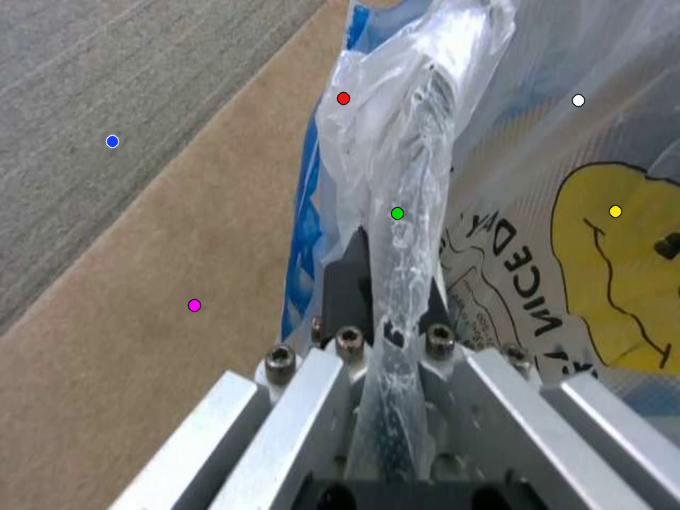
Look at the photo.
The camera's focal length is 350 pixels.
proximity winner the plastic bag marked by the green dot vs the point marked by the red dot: plastic bag marked by the green dot
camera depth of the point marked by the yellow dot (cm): 18.3
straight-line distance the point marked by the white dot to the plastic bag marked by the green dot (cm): 13.5
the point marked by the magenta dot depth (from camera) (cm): 42.9
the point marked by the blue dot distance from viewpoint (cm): 50.1
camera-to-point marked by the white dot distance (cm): 17.6
